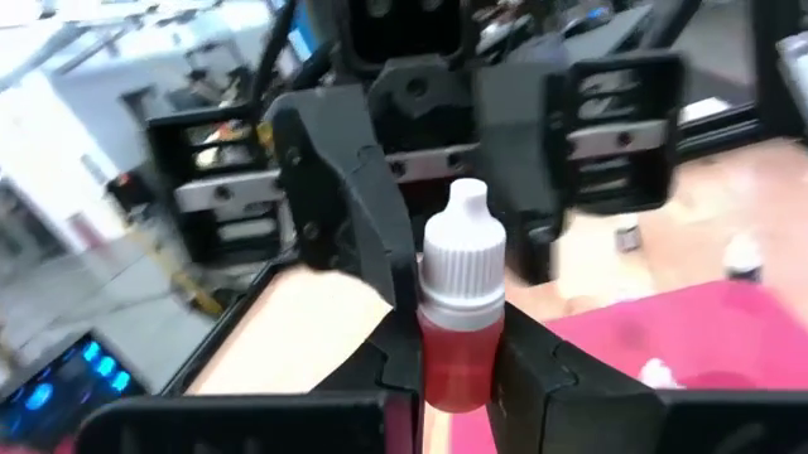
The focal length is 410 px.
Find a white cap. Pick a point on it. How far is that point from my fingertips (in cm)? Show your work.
Where the fingertips would meet: at (445, 303), depth ≈ 11.0 cm
White cap: at (461, 307), depth ≈ 7.6 cm
Forward = object depth - fingertip depth = 7.6 - 11.0 = -3.4 cm
Right of the fingertips ≈ 0.0 cm
Down from the fingertips ≈ -0.5 cm
Distance = √(forward² + right² + down²) = √((-3.4)² + 0.0² + (-0.5)²) = 3.4 cm
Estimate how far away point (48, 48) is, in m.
3.555
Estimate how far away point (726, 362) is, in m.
0.263
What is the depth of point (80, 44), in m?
3.648
